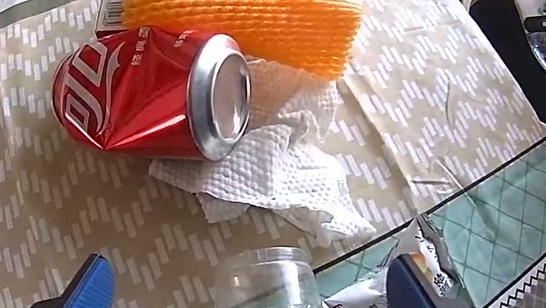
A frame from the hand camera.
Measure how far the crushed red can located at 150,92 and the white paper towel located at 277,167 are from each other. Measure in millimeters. Approx. 79 mm.
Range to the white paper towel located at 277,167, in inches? Approx. 8.8 in.
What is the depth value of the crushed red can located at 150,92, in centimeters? Approx. 21.0 cm.
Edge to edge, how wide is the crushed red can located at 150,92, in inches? Approx. 2.8 in.
